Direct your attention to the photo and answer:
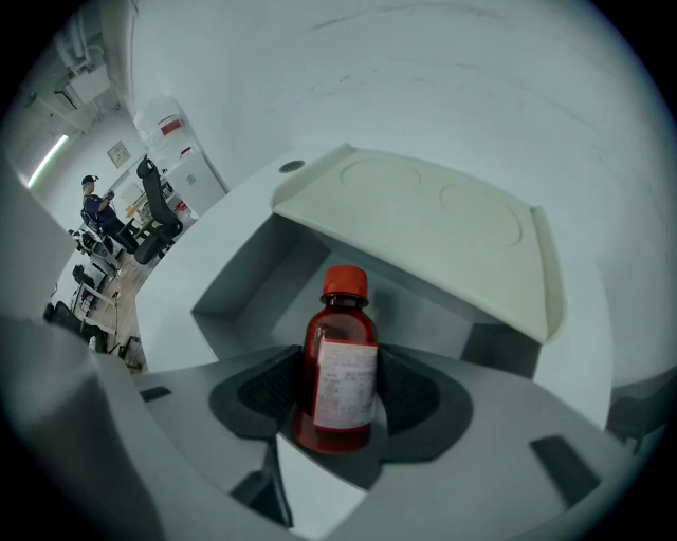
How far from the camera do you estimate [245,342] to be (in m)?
0.140

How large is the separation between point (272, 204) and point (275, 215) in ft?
0.036

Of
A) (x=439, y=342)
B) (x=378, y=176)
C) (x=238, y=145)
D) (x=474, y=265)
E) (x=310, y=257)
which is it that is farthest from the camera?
(x=238, y=145)

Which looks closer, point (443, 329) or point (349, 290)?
point (349, 290)

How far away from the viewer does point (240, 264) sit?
133 millimetres

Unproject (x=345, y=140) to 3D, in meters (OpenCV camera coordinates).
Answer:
(0.012, -0.307, 0.318)

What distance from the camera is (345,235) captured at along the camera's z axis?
0.354 feet

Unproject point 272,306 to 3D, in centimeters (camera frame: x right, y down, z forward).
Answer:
(-7.1, 3.9, 15.7)

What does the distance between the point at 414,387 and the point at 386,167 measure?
0.589ft

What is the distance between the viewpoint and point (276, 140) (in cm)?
41.0

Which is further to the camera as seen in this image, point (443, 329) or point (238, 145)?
point (238, 145)

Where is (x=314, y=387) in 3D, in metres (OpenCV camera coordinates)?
(-0.014, 0.063, 0.073)

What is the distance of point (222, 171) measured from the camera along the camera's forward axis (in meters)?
0.760

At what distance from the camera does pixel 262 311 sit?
156 millimetres

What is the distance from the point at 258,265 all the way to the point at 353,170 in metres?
0.138

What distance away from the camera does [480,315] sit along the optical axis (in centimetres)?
8.7

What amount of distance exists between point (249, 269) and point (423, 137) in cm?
35.8

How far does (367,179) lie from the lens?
138mm

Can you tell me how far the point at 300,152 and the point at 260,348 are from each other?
0.472 metres

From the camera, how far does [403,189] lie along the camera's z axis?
122 mm

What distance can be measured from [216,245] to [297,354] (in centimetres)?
25.3

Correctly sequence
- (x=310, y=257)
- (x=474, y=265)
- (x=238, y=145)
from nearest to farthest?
(x=474, y=265)
(x=310, y=257)
(x=238, y=145)

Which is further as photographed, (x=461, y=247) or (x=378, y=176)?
(x=378, y=176)
